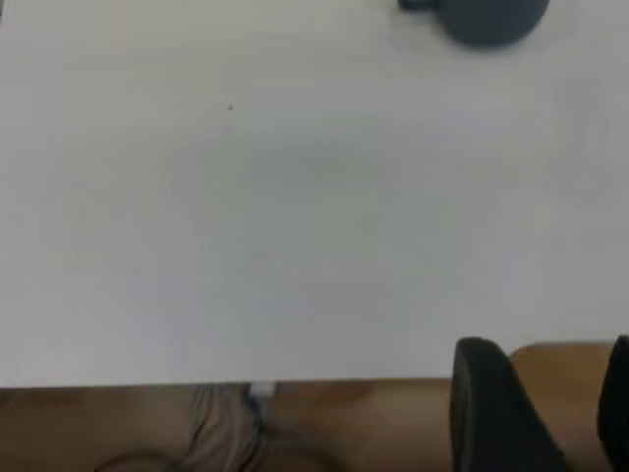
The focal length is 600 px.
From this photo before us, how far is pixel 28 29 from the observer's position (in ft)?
1.85

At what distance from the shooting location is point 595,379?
44.5cm

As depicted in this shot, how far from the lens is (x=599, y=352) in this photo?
0.45m

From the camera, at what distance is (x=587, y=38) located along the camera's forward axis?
0.53 metres

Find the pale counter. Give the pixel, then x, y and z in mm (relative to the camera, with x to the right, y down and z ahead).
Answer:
[295, 246], at (-21, 3, 489)

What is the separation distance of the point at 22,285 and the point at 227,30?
28.3cm

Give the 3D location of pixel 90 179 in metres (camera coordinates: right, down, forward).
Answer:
(-0.196, -0.054, 0.515)

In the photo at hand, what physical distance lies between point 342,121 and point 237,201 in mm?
114

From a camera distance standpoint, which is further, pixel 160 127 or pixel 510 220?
pixel 160 127

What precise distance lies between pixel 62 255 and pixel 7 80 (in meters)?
0.18

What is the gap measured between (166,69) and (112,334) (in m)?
0.24

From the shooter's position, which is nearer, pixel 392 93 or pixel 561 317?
pixel 561 317

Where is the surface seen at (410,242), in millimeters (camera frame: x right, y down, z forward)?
(72, -1, 484)

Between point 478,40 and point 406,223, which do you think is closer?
point 406,223

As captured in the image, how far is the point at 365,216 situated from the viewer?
493 millimetres

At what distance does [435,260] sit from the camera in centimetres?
47.9

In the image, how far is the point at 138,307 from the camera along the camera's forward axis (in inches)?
18.95

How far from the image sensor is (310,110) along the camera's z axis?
52.4 centimetres
